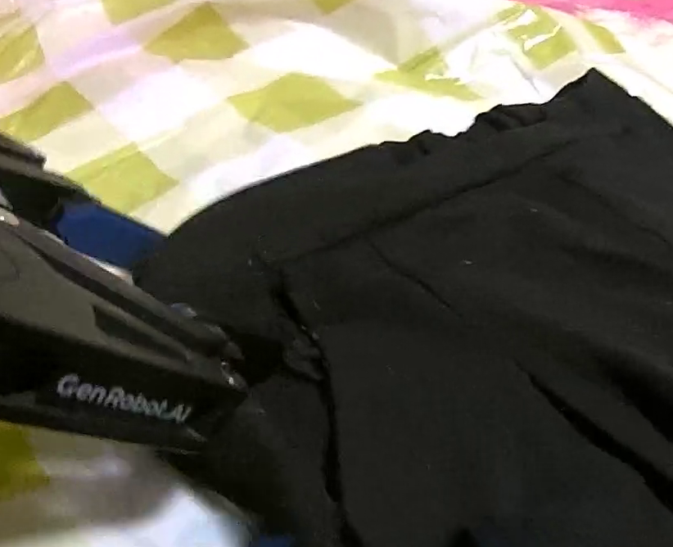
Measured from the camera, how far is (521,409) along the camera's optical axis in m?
0.172

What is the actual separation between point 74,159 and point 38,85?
117 millimetres

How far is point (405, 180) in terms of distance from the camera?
0.797ft

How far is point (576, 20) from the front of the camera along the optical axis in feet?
1.542

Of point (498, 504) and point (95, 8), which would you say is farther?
point (95, 8)

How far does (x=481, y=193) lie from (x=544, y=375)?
0.303 ft

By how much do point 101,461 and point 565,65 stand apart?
1.322 ft

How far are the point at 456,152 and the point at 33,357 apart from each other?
0.707 ft

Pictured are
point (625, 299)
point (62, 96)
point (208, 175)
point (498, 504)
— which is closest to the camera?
point (498, 504)

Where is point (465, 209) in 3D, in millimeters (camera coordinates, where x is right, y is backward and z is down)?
(50, -237, -26)

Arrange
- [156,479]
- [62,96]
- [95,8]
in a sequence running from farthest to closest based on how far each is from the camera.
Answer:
[95,8], [62,96], [156,479]

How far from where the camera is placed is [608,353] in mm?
182

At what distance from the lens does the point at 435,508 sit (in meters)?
0.133

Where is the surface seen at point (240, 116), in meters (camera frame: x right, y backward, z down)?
(-0.052, -0.324, -0.086)

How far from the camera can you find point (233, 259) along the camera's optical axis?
0.198 metres

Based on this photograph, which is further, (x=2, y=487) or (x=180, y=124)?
(x=180, y=124)

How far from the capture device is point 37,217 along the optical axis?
6.91 inches

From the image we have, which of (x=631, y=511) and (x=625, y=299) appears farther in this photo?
(x=625, y=299)

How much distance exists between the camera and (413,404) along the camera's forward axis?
17.2 centimetres

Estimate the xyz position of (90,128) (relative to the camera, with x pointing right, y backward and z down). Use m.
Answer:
(-0.137, -0.320, -0.086)

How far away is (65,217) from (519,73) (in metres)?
0.338

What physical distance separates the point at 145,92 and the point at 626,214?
0.885 ft

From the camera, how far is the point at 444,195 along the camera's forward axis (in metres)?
0.240
